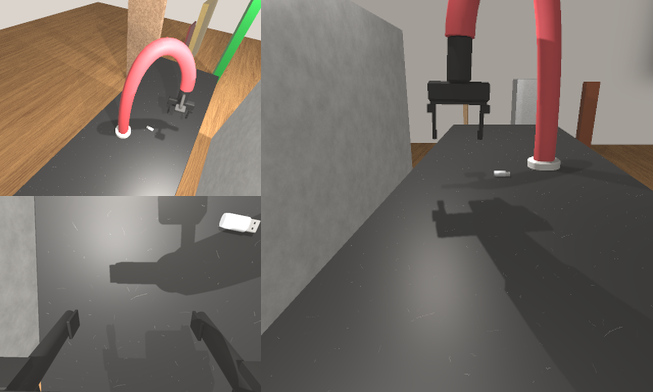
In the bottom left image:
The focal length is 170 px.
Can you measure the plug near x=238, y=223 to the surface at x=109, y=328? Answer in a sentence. The surface at x=109, y=328 lies at a distance from the plug near x=238, y=223 of about 22.2 cm.
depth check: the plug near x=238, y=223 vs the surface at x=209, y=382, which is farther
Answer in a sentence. Of the two, the plug near x=238, y=223 and the surface at x=209, y=382, the farther is the surface at x=209, y=382.
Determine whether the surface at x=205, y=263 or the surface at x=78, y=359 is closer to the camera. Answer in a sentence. Checking the surface at x=205, y=263 against the surface at x=78, y=359, the one with less depth is the surface at x=205, y=263.
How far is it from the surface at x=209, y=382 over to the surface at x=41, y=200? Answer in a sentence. In the real scene, the surface at x=209, y=382 and the surface at x=41, y=200 are separated by 38.3 cm, point to point.
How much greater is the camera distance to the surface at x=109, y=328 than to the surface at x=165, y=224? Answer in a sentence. How much farther the surface at x=109, y=328 is than the surface at x=165, y=224 from the camera: 6.2 cm.
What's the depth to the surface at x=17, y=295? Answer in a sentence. From the lens, the surface at x=17, y=295 is about 60.6 cm away.
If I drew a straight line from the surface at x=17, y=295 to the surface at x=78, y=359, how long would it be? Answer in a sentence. The surface at x=17, y=295 and the surface at x=78, y=359 are 45.8 cm apart.
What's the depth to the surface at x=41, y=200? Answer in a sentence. Judging by eye, the surface at x=41, y=200 is 20.5 cm from the camera.
